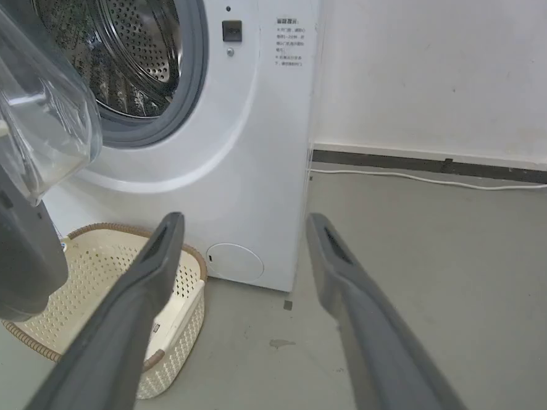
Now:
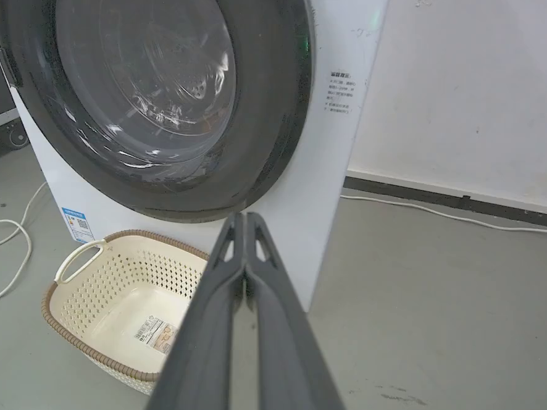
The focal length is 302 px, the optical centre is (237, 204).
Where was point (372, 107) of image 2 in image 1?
[344, 75]
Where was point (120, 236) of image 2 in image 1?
[84, 232]
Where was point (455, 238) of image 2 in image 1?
[439, 203]
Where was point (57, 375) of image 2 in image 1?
[30, 384]
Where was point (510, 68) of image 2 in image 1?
[481, 19]
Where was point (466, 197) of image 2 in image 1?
[448, 160]
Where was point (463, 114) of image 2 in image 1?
[437, 73]
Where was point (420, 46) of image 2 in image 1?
[386, 4]
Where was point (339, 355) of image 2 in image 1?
[326, 334]
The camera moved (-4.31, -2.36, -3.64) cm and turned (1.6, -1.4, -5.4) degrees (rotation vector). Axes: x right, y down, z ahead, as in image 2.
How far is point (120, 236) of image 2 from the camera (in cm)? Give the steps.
Same point in image 1: (84, 232)
Lens distortion: small
Corrected for the turn = (84, 232) rotated by (-1.6, 1.4, 5.4) degrees = (90, 226)
Disparity in x = 90 - 120 = -30 px
Pixels from centre = 90 - 237 = -147 px
Depth = (focal length × move right - pixels from centre × move ahead) / disparity = (302 × (-4.31) - (-147) × (-3.64)) / (-30) = (-1301.62 - 535.08) / (-30) = -1836.7 / (-30) = 61.2 cm
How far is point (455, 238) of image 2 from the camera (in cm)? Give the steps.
Same point in image 1: (439, 203)
Lens distortion: small
Corrected for the turn = (439, 203) rotated by (-1.6, 1.4, 5.4) degrees = (449, 231)
Disparity in y = 231 - 238 = -7 px, too small to triangulate
Estimated depth ≈ 83.3 cm
